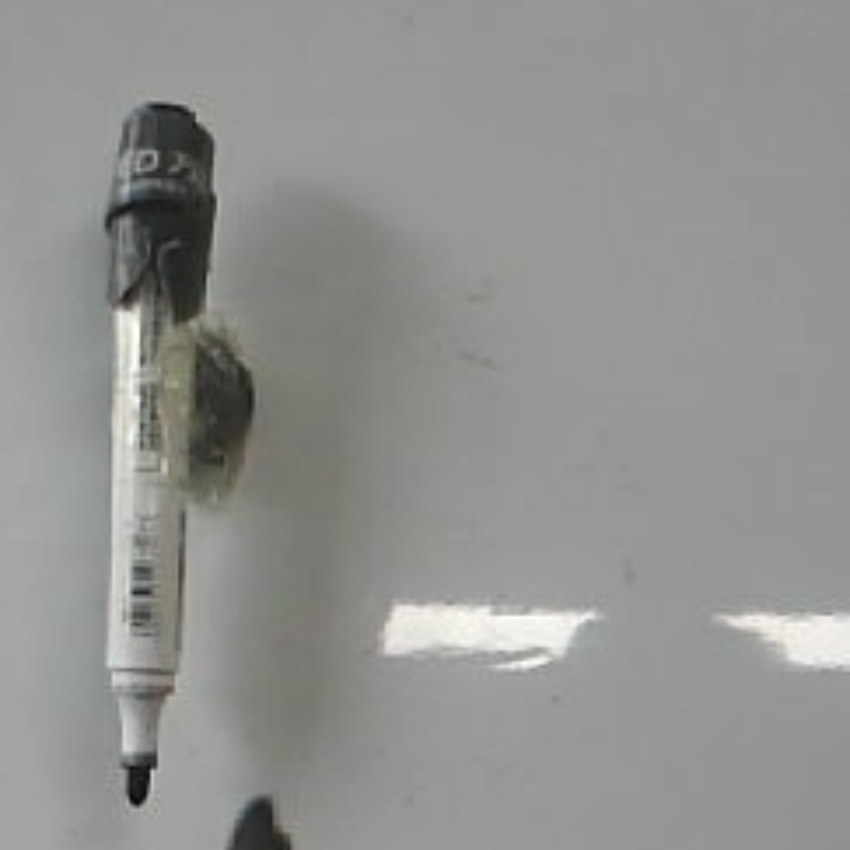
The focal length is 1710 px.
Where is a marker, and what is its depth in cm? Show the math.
Location: (159, 197)
Edge pixels: (159, 106), (159, 718)
Size in the image = 718 − 106 = 612 px
Real size ≈ 11.1 cm
Depth = focal length × real size / size in the image = 1710 × 11.1 / 612 = 31.0 cm
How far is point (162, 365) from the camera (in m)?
0.303
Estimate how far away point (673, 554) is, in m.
0.353
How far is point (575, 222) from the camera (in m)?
0.361
